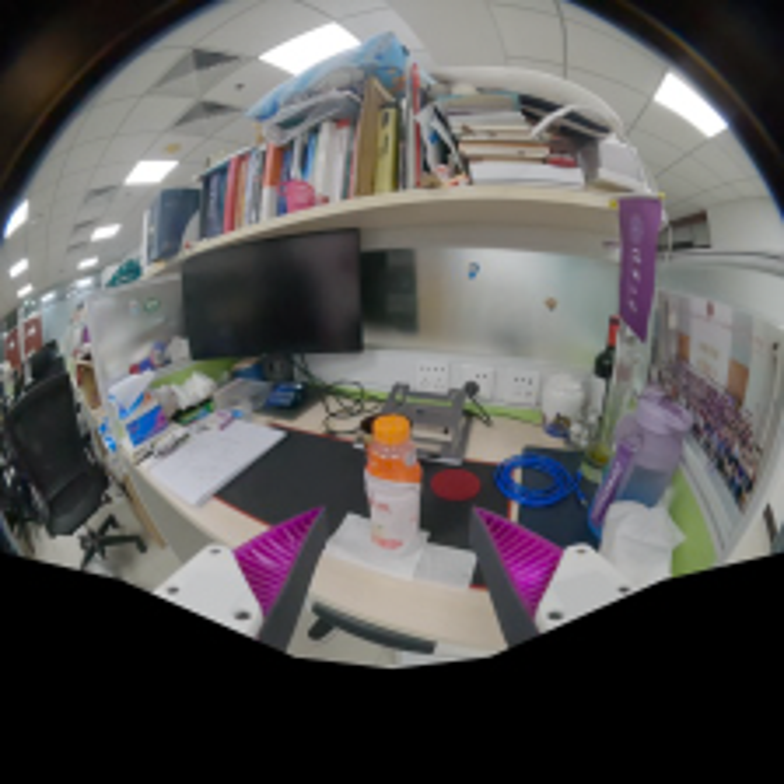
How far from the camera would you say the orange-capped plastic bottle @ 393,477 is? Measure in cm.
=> Relative to the camera, the orange-capped plastic bottle @ 393,477 sits at a depth of 32.0 centimeters.
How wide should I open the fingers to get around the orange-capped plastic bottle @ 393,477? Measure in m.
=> The real width of the orange-capped plastic bottle @ 393,477 is roughly 0.059 meters.
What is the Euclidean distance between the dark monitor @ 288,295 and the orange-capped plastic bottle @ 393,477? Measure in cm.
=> The dark monitor @ 288,295 and the orange-capped plastic bottle @ 393,477 sit about 59.9 centimeters from each other.
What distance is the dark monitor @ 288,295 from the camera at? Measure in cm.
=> The dark monitor @ 288,295 appears at a camera distance of 73.3 centimeters.
